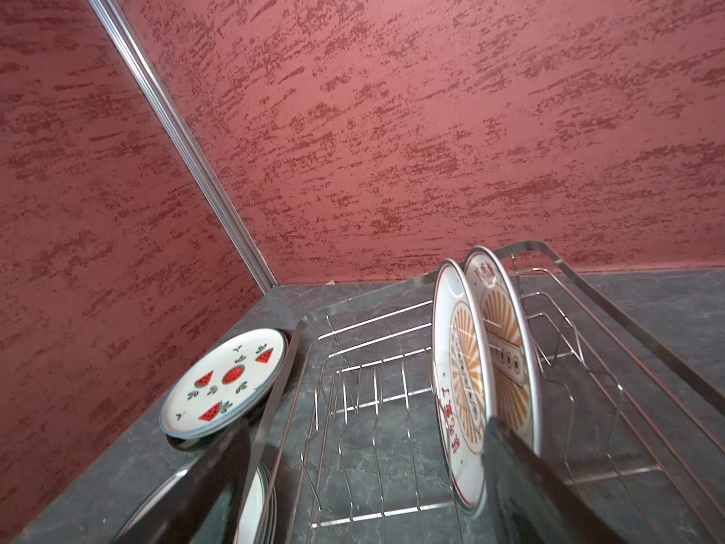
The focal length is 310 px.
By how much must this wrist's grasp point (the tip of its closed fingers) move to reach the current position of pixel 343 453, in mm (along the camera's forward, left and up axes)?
(260, 21, -146)

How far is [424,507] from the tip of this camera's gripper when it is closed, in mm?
244

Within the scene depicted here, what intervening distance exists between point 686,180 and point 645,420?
10.28 inches

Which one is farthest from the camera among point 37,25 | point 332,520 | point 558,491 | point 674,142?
point 37,25

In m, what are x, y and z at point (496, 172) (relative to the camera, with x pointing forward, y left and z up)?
(0.431, -0.190, 0.132)

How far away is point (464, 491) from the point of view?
0.784ft

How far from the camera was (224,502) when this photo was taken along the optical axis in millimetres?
79

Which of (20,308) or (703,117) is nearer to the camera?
(703,117)

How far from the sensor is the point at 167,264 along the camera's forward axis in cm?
67.9

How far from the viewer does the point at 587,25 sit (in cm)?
30.9

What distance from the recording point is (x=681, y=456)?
0.238 m

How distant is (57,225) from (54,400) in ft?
0.930

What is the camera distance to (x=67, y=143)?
0.550 m

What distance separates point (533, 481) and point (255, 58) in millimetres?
623

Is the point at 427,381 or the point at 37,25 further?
the point at 37,25

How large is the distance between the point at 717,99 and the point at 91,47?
955 mm

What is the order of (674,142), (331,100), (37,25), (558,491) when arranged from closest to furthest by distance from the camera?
(558,491) < (674,142) < (331,100) < (37,25)

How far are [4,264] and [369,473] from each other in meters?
0.638

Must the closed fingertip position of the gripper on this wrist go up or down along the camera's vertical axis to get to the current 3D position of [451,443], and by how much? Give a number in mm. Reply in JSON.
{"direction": "down", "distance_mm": 102}

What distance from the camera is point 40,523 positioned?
17.94 inches

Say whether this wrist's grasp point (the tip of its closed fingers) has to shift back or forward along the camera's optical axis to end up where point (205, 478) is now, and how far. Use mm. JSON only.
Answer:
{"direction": "back", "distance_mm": 23}

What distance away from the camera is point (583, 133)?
36.0 cm

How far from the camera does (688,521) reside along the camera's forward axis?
211 mm

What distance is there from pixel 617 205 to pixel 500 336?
0.312 metres

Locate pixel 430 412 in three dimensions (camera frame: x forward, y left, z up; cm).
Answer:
(35.2, -7.8, -14.9)

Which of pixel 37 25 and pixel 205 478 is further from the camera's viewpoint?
pixel 37 25

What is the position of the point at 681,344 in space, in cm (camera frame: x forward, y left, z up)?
(30.3, -31.5, -6.7)
